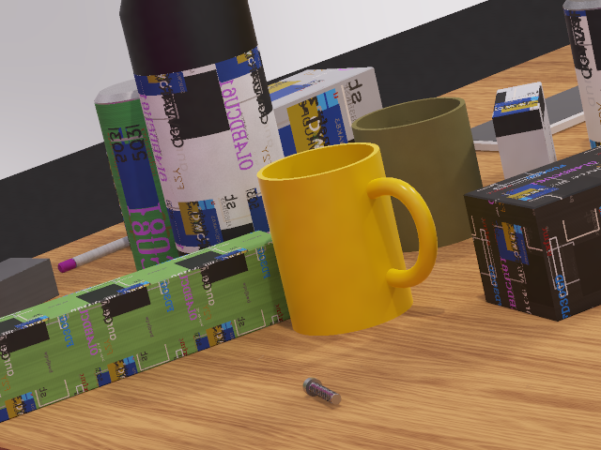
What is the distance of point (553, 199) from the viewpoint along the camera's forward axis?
1138mm

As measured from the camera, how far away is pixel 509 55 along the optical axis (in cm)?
656.4

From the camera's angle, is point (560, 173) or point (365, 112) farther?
point (365, 112)

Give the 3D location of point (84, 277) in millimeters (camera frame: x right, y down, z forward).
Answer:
(-145, 35, 1469)

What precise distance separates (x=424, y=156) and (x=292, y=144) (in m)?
0.211

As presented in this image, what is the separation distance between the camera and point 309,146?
1533 mm

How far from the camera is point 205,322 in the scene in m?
1.239

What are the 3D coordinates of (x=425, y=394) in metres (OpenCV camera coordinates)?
(0.062, 0.084, 1.082)

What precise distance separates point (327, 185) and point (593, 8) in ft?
1.012

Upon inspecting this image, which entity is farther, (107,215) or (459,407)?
(107,215)

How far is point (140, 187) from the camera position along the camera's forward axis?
4.408ft

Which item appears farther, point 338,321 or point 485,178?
point 485,178

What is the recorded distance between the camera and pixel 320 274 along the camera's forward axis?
1205 millimetres

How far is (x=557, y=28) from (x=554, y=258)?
5.757 meters

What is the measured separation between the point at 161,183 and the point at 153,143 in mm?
25

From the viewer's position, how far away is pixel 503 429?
39.73 inches

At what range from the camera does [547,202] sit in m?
1.135
